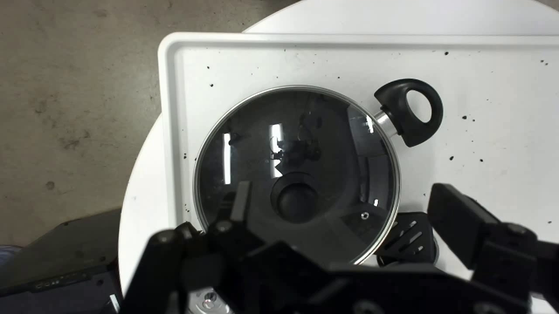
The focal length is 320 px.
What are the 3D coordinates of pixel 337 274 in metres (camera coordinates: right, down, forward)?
(0.017, 0.034, 0.093)

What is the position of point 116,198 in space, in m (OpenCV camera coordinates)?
(-0.650, 0.166, 1.278)

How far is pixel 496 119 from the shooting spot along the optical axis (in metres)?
0.482

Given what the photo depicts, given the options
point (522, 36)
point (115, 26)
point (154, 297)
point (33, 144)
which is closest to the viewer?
point (154, 297)

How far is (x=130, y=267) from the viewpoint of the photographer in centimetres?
54.0

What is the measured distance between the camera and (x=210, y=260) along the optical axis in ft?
0.370

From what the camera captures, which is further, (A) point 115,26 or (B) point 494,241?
(A) point 115,26

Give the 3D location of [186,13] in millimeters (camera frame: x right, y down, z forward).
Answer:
(-329, -507, 1131)

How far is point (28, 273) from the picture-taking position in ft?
2.942

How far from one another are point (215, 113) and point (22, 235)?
131.8 centimetres

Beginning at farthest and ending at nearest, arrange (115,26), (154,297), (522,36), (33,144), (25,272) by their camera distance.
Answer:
(33,144) > (115,26) > (25,272) > (522,36) > (154,297)

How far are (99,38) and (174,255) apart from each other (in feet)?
4.278

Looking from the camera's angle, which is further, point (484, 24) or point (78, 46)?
point (78, 46)

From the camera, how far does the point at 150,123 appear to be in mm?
1211

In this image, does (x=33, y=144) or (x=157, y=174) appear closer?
(x=157, y=174)

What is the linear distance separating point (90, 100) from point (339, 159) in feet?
3.760

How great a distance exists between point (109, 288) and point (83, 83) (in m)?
0.773

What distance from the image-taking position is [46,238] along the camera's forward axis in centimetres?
115.1

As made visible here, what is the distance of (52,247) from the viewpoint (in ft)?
3.421

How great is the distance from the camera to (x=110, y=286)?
0.810 metres

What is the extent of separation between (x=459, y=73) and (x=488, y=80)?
4.5 cm

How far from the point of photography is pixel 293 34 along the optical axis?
44.3 centimetres

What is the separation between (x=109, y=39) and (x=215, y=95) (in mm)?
916
